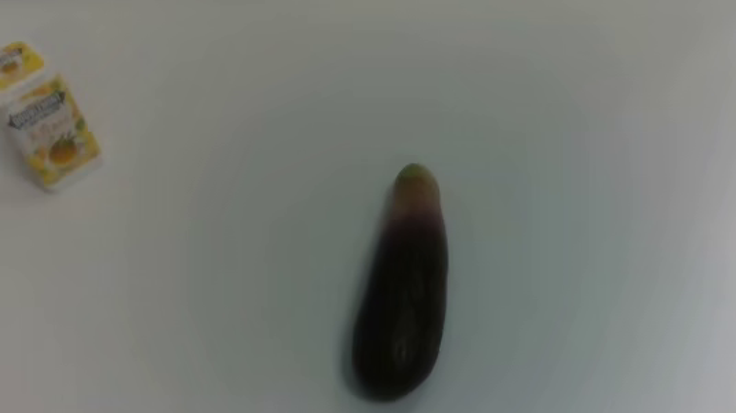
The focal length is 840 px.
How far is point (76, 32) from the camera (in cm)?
59.5
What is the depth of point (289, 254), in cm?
47.3
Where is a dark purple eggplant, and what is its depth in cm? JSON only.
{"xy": [401, 319], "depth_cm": 40.5}
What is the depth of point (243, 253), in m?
0.475
